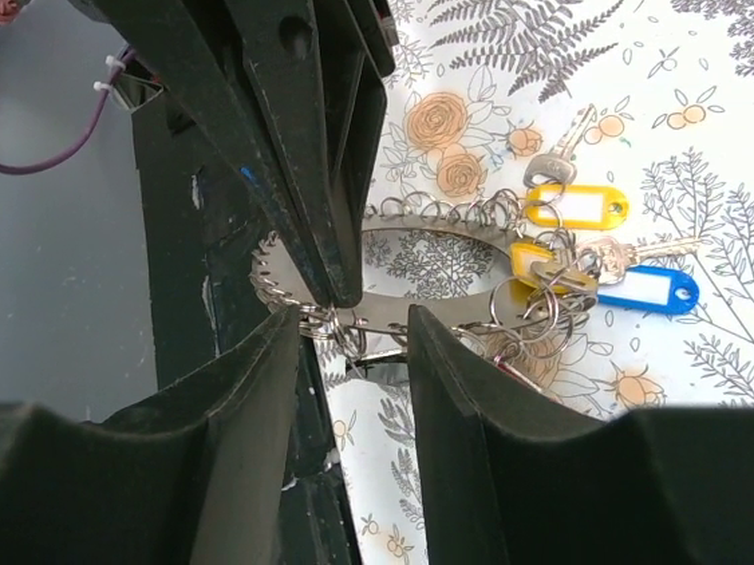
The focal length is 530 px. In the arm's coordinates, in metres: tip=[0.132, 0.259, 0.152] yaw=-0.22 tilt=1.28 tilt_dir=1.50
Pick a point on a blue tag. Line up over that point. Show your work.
Blue tag: pixel (655, 289)
Where the gripper would land: (390, 335)
Error right in the picture ~ 0.086 m
Error up in the picture ~ 0.034 m
Picture right, in the arm's axes = (cos(yaw), sin(yaw)) = (cos(-0.22), sin(-0.22)) = (0.976, -0.218)
Picture up, in the arm's axes = (-sin(yaw), cos(yaw)) = (0.218, 0.976)
Move = error right * picture right + error up * picture up = 0.086 * (0.976, -0.218) + 0.034 * (0.218, 0.976) = (0.091, 0.014) m
Target = tip + move = (0.132, 0.259) + (0.091, 0.014) = (0.223, 0.273) m
Distance to move = sqrt(0.091**2 + 0.014**2) = 0.092 m
Lined up to begin with (within 0.02 m)? 0.092 >= 0.02, so no
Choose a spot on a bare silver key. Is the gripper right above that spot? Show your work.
Bare silver key: pixel (551, 166)
Where the gripper would land: (390, 335)
Error right in the picture ~ 0.049 m
Error up in the picture ~ 0.106 m
Picture right, in the arm's axes = (cos(yaw), sin(yaw)) = (cos(-0.22), sin(-0.22)) = (0.976, -0.218)
Picture up, in the arm's axes = (-sin(yaw), cos(yaw)) = (0.218, 0.976)
Move = error right * picture right + error up * picture up = 0.049 * (0.976, -0.218) + 0.106 * (0.218, 0.976) = (0.071, 0.093) m
Target = tip + move = (0.132, 0.259) + (0.071, 0.093) = (0.203, 0.352) m
Distance to move = sqrt(0.071**2 + 0.093**2) = 0.117 m
Lined up (within 0.02 m)? 0.117 >= 0.02, so no
